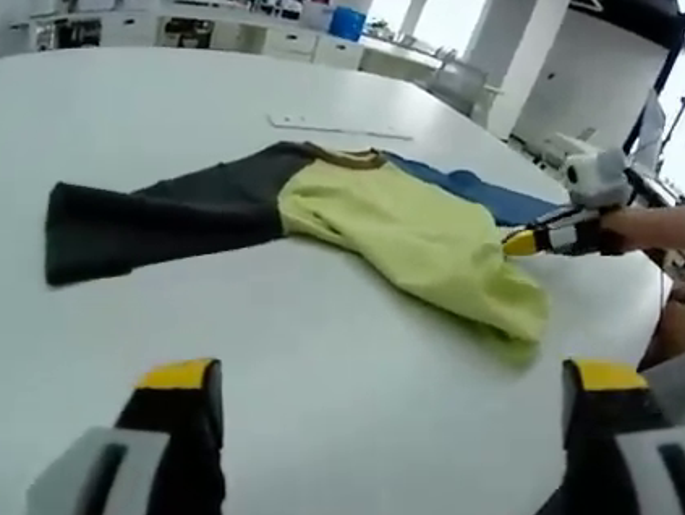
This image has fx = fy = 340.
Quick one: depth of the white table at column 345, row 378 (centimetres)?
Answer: Around 22.9 centimetres.
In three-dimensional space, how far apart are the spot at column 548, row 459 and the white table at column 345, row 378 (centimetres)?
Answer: roughly 17.1 centimetres
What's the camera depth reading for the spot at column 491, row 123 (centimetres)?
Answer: 396.6 centimetres or so.
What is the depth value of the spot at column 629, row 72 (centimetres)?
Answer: Around 287.4 centimetres.
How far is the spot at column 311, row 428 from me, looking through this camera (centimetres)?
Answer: It's roughly 19.4 centimetres from the lens.
